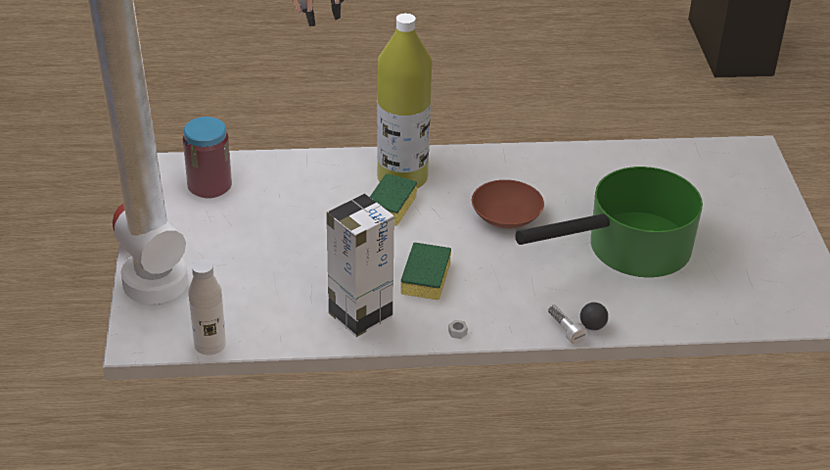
the bolt at (x=572, y=329) camera distance:
206 centimeters.
dist the nut at (x=457, y=325) to the bolt at (x=572, y=329):
17 centimeters.
distance camera to the spot at (x=268, y=344):
206 centimeters.
the bowl at (x=507, y=203) distance from lens:
233 centimeters.
depth to the spot at (x=158, y=324):
209 centimeters.
the jar at (x=207, y=157) distance to camera:
227 centimeters.
the spot at (x=393, y=99)/the spot at (x=637, y=431) farther from lens:
The spot at (x=637, y=431).
the nut at (x=457, y=325) camera depth:
209 centimeters.
